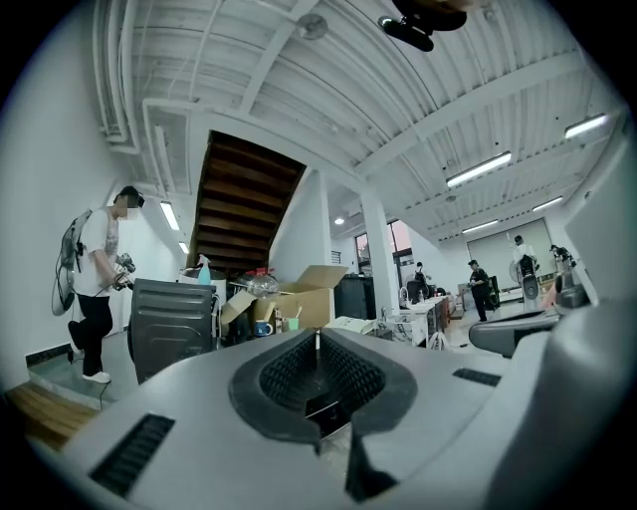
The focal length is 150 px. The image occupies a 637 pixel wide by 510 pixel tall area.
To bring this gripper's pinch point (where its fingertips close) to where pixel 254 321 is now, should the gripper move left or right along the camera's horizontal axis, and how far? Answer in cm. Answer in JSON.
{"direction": "left", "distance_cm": 42.7}

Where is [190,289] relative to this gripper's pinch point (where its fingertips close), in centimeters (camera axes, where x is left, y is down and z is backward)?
(76.7, 15.9, -62.3)

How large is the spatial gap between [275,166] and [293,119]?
62.7cm

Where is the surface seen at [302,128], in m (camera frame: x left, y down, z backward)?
(0.176, -1.467, -1.454)

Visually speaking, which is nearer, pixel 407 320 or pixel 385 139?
pixel 407 320

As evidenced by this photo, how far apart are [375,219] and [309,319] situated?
1688mm

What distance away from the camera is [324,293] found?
1.113 metres

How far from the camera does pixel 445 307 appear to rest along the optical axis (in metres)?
2.743

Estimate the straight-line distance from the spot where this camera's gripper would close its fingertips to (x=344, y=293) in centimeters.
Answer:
159.9

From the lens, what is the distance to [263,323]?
2.497 feet

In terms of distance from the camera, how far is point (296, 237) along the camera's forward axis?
84.27 inches

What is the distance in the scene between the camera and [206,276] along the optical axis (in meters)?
0.848

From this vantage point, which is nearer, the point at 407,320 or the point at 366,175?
the point at 407,320

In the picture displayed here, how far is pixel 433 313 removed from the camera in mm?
2015

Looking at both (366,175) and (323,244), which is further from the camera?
(366,175)

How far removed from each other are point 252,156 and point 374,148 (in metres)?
1.596

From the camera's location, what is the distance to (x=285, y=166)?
179.4cm

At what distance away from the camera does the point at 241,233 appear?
2.285 metres

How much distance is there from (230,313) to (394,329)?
1.277m

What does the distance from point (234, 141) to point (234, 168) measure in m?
0.331

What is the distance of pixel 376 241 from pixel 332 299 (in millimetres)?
1071

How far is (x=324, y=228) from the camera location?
5.410 ft

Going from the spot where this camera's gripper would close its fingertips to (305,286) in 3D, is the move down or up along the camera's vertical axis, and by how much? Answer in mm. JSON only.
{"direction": "down", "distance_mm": 254}

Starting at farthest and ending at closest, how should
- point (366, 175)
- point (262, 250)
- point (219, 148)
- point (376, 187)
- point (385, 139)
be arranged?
point (262, 250)
point (376, 187)
point (366, 175)
point (385, 139)
point (219, 148)

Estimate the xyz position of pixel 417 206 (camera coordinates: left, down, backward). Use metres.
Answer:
(-2.294, -1.086, -2.979)

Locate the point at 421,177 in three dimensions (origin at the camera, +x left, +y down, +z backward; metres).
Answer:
(-1.840, -1.348, -2.168)

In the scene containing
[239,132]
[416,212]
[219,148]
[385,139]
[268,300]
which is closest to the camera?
[268,300]
